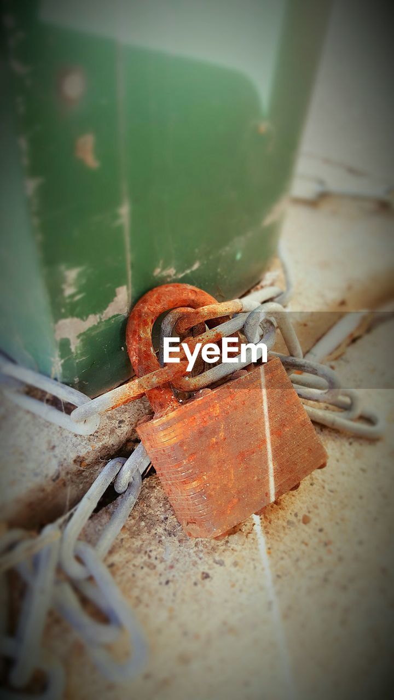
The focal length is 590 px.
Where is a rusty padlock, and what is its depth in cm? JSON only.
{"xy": [221, 431], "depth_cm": 17.5}
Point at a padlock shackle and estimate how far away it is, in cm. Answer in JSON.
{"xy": [146, 327], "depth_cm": 18.6}
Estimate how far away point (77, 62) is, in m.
0.14
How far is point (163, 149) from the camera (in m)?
0.17
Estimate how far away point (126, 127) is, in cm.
15.8
